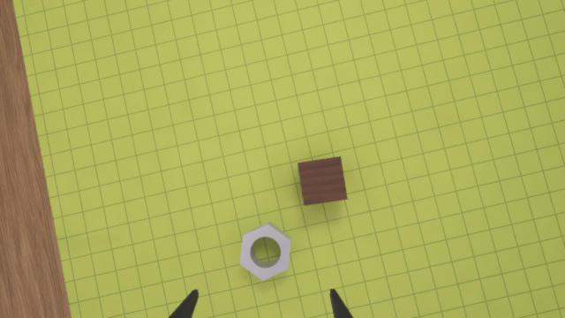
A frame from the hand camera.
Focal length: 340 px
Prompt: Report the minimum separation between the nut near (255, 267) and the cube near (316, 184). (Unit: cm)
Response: 2.9

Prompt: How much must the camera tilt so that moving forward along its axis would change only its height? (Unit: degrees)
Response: 4

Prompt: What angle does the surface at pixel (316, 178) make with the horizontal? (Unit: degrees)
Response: 0

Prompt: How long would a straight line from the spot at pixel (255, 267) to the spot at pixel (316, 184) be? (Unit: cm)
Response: 8.2

